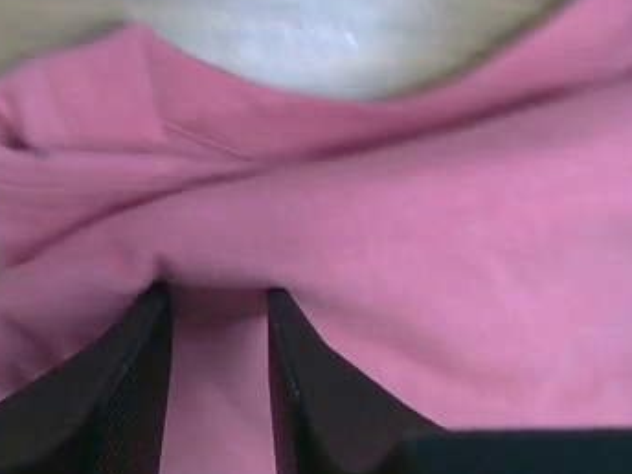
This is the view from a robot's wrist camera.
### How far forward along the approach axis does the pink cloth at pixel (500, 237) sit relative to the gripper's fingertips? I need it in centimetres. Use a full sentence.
Moving straight along its axis, the tool tip reaches the level of the pink cloth at pixel (500, 237) after 2.2 centimetres.

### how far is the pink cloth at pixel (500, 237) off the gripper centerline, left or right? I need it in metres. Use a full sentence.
The left/right gap between the gripper fingers and the pink cloth at pixel (500, 237) measures 0.067 metres to the right.

